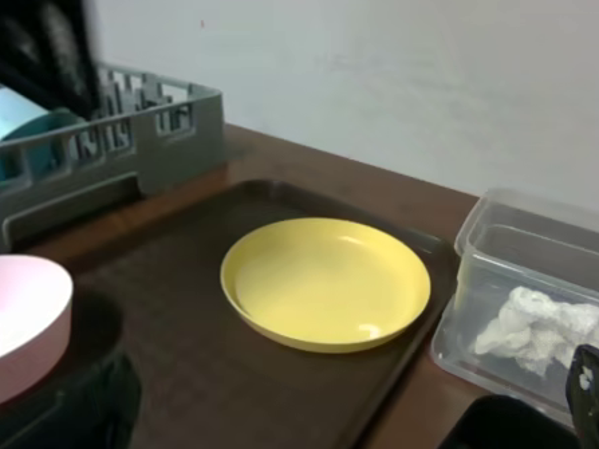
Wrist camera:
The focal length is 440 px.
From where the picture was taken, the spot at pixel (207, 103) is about 23.4 in away.
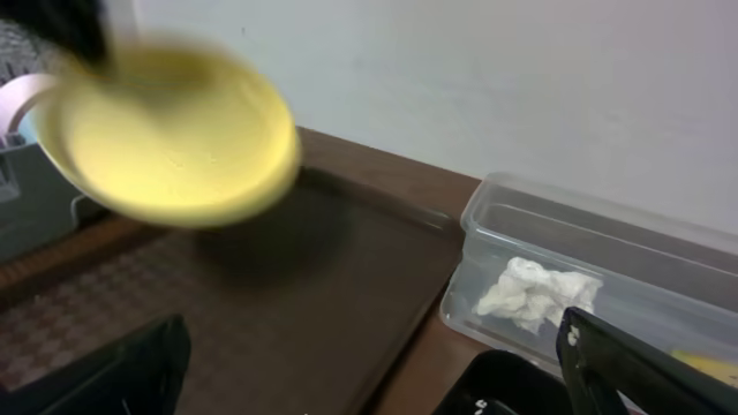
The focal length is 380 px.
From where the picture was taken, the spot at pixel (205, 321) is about 12.1 in away.
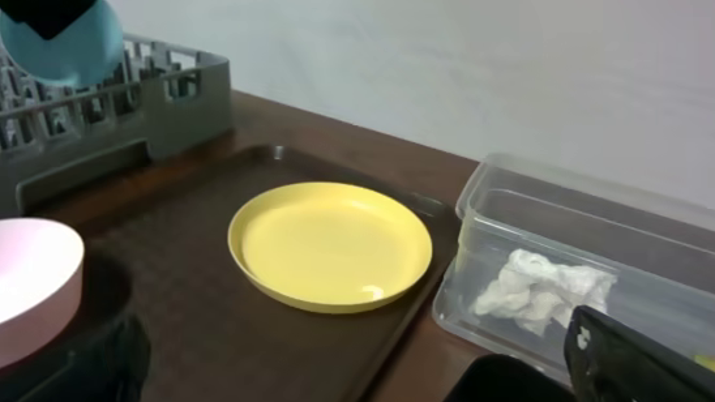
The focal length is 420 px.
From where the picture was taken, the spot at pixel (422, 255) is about 15.2 in away.
